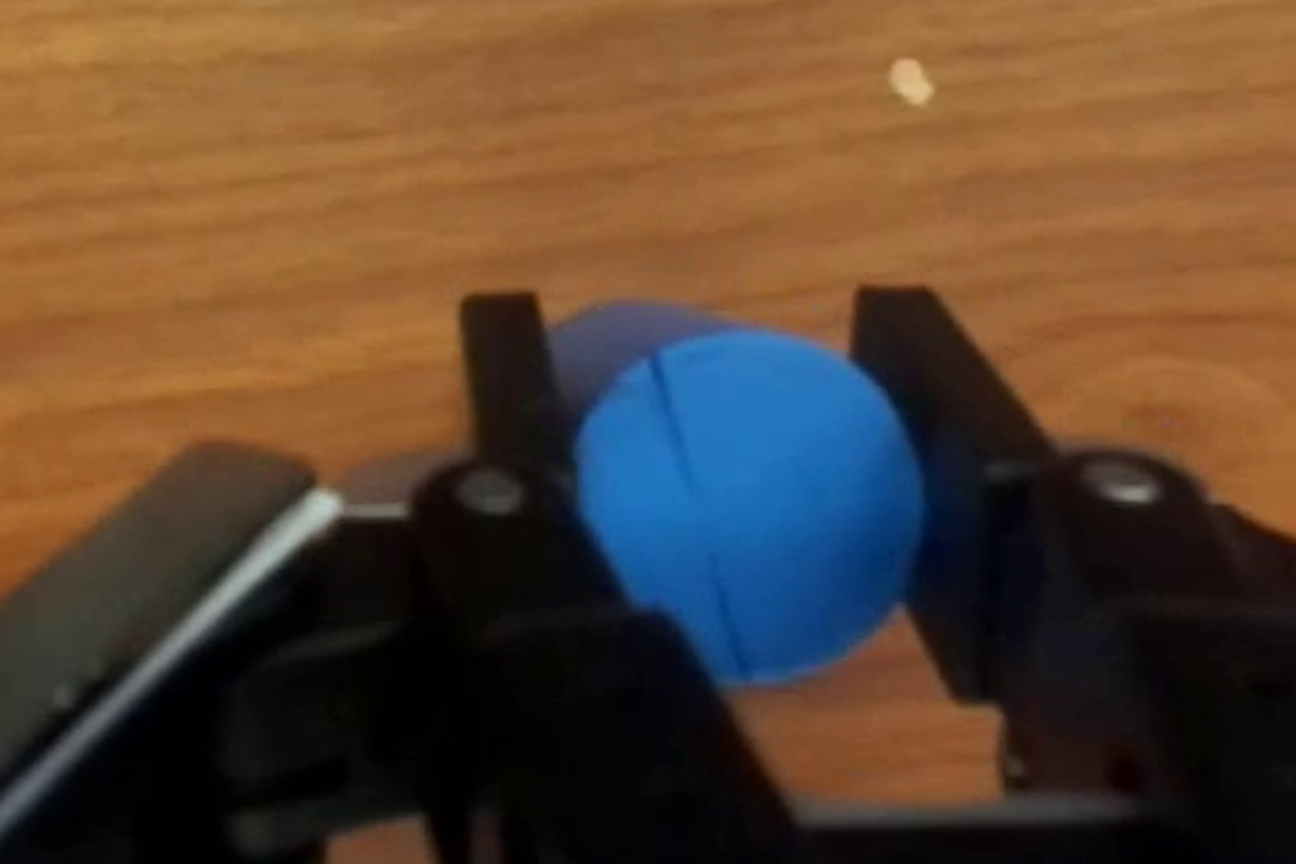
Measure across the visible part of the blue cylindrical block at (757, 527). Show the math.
Actual size ≈ 3.0 cm
Edge pixels: (715, 316), (789, 680)
Size in pixels = sqrt((789 - 715)^2 + (680 - 316)^2) = 371 px
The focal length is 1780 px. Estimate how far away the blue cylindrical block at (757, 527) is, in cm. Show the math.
Depth = focal length * actual size / size in pixels = 1780 * 3.0 / 371 = 14.4 cm
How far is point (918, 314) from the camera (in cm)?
16.1
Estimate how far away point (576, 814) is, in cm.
8.7
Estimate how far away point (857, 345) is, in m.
0.17
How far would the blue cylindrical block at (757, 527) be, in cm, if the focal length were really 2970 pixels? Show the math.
Depth = focal length * actual size / size in pixels = 2970 * 3.0 / 371 = 24.0 cm
